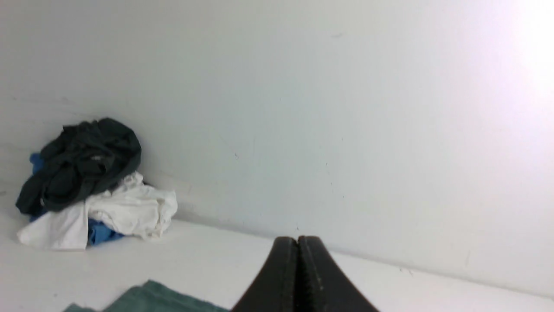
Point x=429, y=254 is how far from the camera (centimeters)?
approx. 80 cm
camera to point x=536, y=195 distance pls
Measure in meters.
approx. 0.71 m
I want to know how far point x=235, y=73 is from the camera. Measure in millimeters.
approx. 804 mm
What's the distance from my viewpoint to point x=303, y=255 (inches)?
approx. 4 in
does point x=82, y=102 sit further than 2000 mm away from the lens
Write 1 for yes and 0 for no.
0
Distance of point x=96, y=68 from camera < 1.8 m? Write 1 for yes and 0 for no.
1
